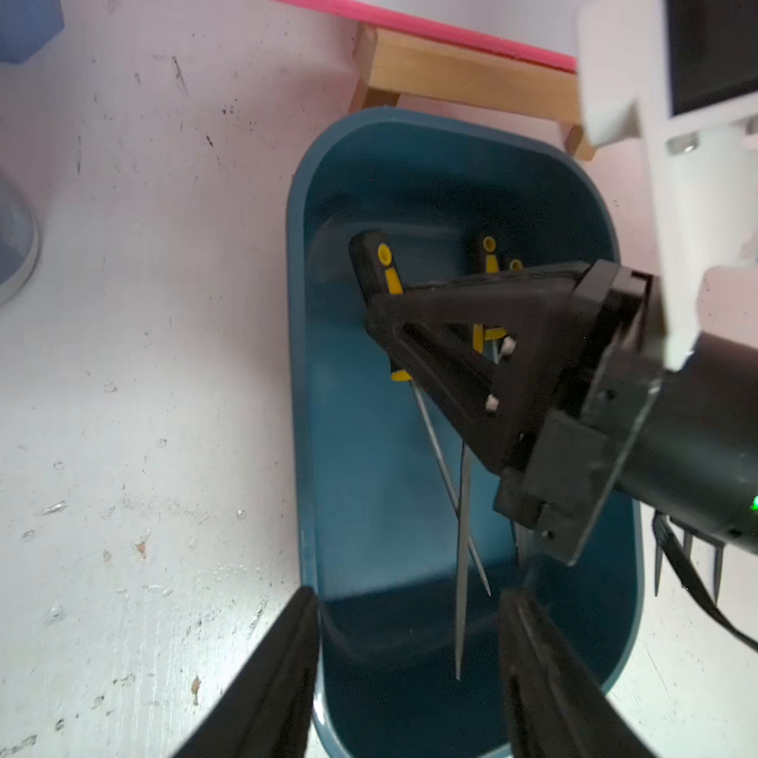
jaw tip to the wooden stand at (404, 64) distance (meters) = 0.193
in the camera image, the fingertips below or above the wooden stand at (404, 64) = below
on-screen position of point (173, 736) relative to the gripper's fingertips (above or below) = below
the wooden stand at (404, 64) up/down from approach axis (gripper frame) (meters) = 0.116 up
